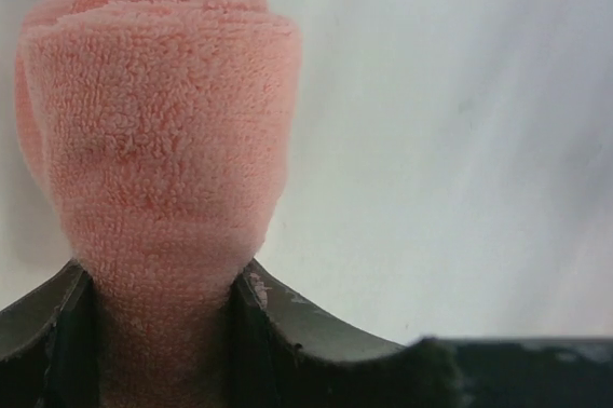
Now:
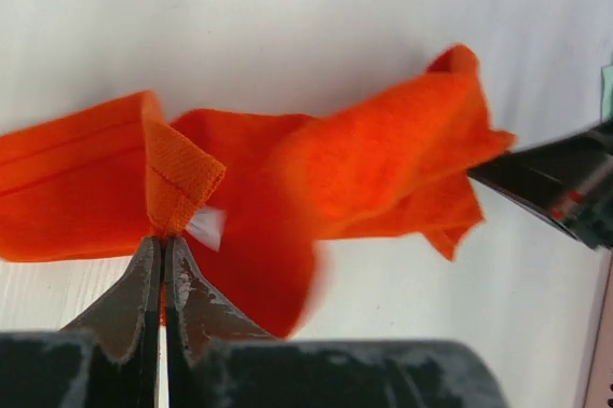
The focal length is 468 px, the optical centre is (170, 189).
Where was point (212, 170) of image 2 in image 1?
moved
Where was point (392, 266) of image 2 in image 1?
[433, 283]
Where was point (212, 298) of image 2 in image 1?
on the gripper
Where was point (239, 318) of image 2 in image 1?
on the gripper
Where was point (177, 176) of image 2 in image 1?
moved
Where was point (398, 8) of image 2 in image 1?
out of view
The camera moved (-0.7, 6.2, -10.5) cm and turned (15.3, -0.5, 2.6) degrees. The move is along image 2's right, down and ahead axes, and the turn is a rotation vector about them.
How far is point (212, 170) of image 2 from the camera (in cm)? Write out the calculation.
In image 1: it moved, so can't triangulate
Depth by eye ≈ 15.3 cm
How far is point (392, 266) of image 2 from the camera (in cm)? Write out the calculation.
In image 1: (433, 283)
Lens distortion: small
With the camera's turn undone = (433, 283) rotated by (-15.3, 0.5, -2.6) degrees = (471, 411)
Parallax in y = 411 - 266 = 145 px
Pixels from centre = 411 - 189 = 222 px
Depth = (focal length * move down - pixels from centre * move ahead) / parallax = (468 * 6.2 - 222 * (-10.5)) / 145 = (2901.6 - (-2331)) / 145 = 5232.6 / 145 = 36.1 cm
